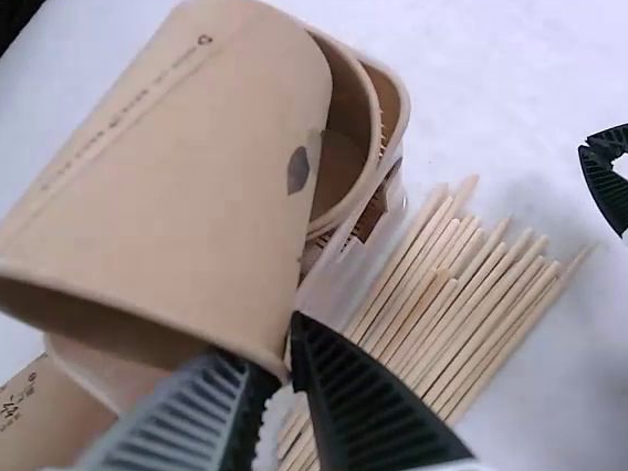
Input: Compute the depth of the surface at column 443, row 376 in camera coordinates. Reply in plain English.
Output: The surface at column 443, row 376 sits 0.295 m from the camera.
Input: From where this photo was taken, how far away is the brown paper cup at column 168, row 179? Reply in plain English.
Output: The z-distance from the camera to the brown paper cup at column 168, row 179 is 0.107 m.
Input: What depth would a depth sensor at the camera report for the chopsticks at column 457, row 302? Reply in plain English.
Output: The depth at the chopsticks at column 457, row 302 is 0.298 m.
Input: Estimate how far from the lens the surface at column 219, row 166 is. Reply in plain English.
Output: The camera is separated from the surface at column 219, row 166 by 0.114 m.
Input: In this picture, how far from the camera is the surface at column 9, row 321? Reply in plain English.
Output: In this image, the depth of the surface at column 9, row 321 is roughly 0.363 m.
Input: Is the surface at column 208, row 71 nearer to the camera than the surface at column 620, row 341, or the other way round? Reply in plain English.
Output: In this photo, of the surface at column 620, row 341 and the surface at column 208, row 71, the one closer to the camera is the surface at column 208, row 71.
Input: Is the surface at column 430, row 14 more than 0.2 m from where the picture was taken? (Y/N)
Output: Y
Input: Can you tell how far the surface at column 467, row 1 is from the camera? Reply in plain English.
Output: In this image, the depth of the surface at column 467, row 1 is roughly 0.321 m.
